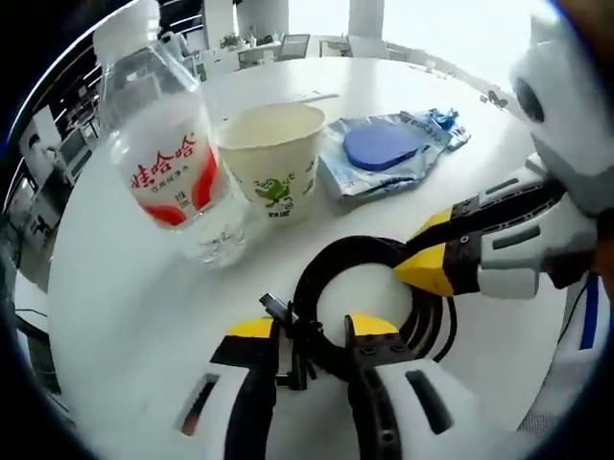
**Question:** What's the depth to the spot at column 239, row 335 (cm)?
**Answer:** 8.1 cm

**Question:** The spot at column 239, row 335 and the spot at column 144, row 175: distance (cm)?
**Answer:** 8.4 cm

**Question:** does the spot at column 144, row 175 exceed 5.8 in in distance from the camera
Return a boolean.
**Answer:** False

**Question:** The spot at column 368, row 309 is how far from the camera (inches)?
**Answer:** 5.0 in

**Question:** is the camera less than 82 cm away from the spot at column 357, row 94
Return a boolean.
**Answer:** True

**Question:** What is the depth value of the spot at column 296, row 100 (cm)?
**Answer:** 33.0 cm

